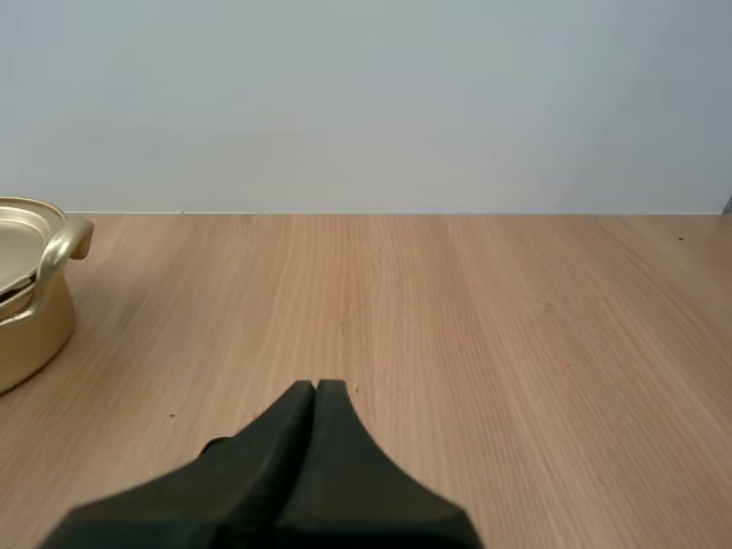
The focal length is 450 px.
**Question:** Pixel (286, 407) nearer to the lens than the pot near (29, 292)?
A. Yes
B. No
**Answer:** A

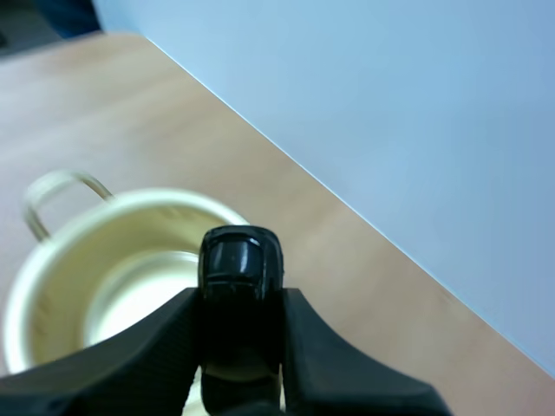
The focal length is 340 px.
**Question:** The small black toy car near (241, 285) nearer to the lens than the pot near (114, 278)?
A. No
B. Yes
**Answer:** B

